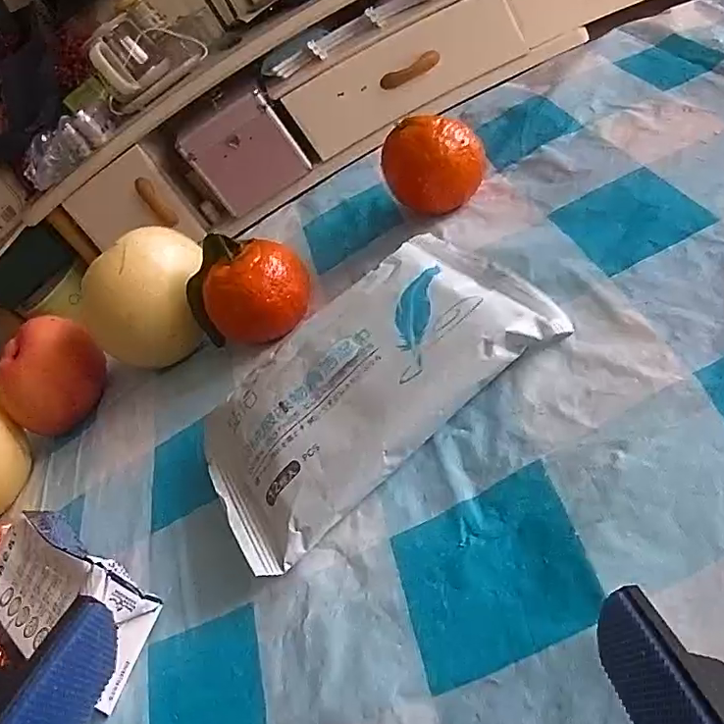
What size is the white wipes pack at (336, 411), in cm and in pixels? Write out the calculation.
Real size ≈ 14.3 cm
Edges: (224, 506), (506, 270)
Apparent size = √((506 - 224)² + (506 - 270)²) = 368 px
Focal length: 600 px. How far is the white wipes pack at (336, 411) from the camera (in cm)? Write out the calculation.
Distance from the camera = focal length × real size / apparent size = 600 × 14.3 / 368 = 23.3 cm
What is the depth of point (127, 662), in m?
0.216
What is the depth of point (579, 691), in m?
0.136
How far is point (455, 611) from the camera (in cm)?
16.8
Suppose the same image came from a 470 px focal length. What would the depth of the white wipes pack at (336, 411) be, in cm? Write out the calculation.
Distance from the camera = focal length × real size / apparent size = 470 × 14.3 / 368 = 18.3 cm
